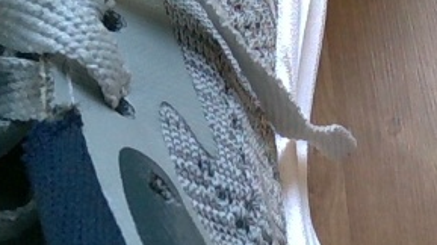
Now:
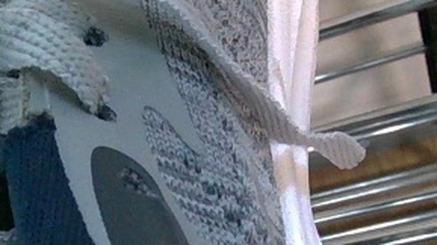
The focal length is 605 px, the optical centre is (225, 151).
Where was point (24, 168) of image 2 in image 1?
on the gripper
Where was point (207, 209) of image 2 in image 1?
moved
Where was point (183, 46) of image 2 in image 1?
moved
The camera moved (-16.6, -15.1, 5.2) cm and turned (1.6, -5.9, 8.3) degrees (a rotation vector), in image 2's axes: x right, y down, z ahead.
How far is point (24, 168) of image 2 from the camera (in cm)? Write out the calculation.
Same point in image 1: it moves with the camera, so can't triangulate
Depth ≈ 6.6 cm
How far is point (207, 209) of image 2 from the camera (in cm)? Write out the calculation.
Same point in image 1: it moved, so can't triangulate
Depth ≈ 7.6 cm
